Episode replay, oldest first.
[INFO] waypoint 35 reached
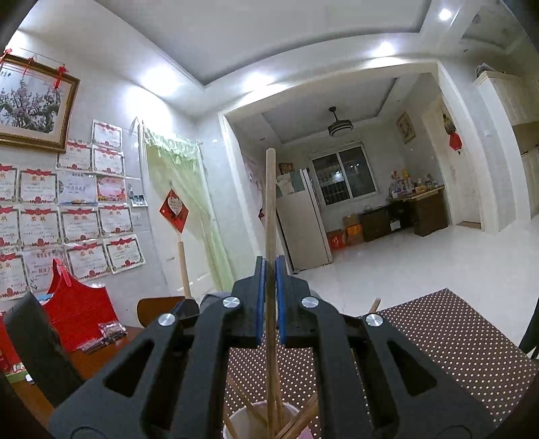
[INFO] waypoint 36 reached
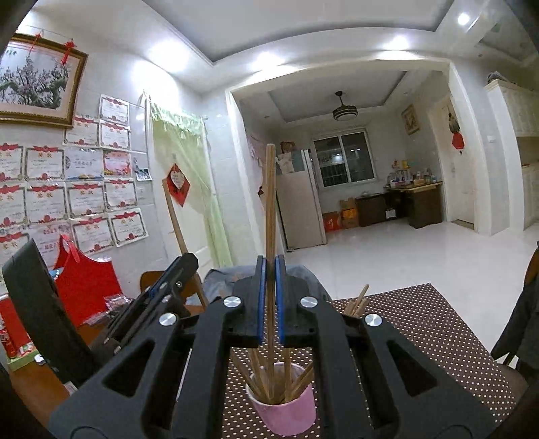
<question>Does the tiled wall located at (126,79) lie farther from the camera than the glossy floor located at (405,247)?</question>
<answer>no</answer>
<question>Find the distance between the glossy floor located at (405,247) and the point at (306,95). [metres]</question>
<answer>2.86 metres or so.</answer>
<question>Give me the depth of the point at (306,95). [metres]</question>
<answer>About 3.18 metres.</answer>
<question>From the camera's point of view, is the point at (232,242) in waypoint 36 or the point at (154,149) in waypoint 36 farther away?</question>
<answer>The point at (232,242) in waypoint 36, by depth.</answer>
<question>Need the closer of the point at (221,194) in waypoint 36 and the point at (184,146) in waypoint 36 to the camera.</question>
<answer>The point at (184,146) in waypoint 36 is closer.</answer>
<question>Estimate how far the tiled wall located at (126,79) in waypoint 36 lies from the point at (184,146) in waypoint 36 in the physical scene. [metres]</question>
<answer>approx 0.88 metres</answer>
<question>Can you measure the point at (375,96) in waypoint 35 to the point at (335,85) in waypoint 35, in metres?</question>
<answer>Estimated: 1.52 metres.</answer>
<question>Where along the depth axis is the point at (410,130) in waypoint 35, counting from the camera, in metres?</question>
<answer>It's about 3.20 metres away.</answer>
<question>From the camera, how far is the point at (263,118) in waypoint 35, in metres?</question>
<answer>About 3.06 metres.</answer>
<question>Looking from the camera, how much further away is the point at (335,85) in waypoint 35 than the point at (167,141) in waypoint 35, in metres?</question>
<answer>It's 0.45 metres deeper.</answer>
